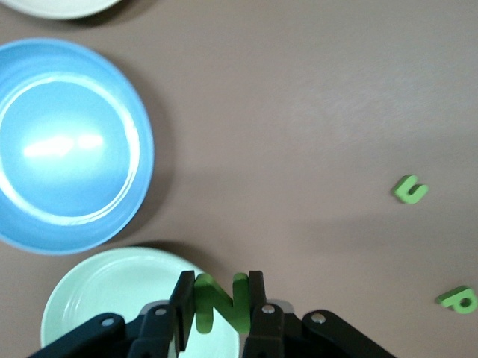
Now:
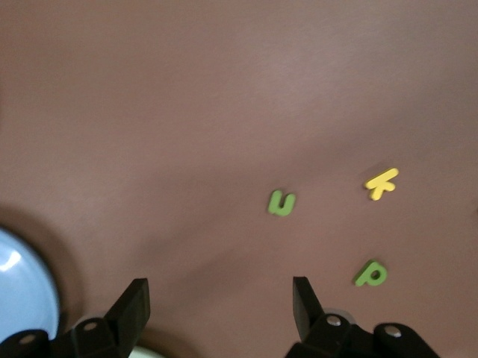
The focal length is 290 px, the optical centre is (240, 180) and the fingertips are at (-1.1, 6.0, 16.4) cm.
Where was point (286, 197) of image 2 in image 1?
[419, 186]
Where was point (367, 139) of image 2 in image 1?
out of view
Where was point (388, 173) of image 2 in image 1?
out of view
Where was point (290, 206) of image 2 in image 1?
[419, 197]
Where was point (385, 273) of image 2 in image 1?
[475, 305]
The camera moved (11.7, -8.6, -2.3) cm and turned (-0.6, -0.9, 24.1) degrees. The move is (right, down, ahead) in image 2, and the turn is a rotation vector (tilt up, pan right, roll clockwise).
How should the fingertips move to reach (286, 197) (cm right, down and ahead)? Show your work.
Same point in image 1: (419, 186)
Lens distortion: small
Corrected for the turn = (419, 186) rotated by (0.6, 0.9, -24.1) degrees = (411, 108)
Disparity in x = 411 - 286 = 125 px
Pixels from centre = 411 - 240 = 171 px
Depth = (focal length × move right - pixels from centre × move ahead) / disparity = (290 × 11.7 - 171 × (-2.3)) / 125 = (3393 - (-393.3)) / 125 = 3786.3 / 125 = 30.3 cm
Right of the camera = (x - centre x) × depth / focal length = (286 - 240) × 30.3 / 290 = 4.8 cm
Down from the camera = (y - centre y) × depth / focal length = (197 - 180) × 30.3 / 290 = 1.8 cm
From the fingertips = (right, down, depth) - fingertips = (4.8, 1.8, 30.3) - (-1.1, 6.0, 16.4) = (5.9, -4.2, 13.9) cm
Between the fingers? no
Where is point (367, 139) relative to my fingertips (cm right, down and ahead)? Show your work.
Same point in image 1: out of view, so can't triangulate
Depth by eye ≈ 29.4 cm
Right of the camera = (x - centre x) × depth / focal length = (367 - 240) × 29.4 / 290 = 12.9 cm
Down from the camera = (y - centre y) × depth / focal length = (139 - 180) × 29.4 / 290 = -4.2 cm
From the fingertips = (right, down, depth) - fingertips = (12.9, -4.2, 29.4) - (-1.1, 6.0, 16.4) = (14.0, -10.2, 13.0) cm
Between the fingers? no
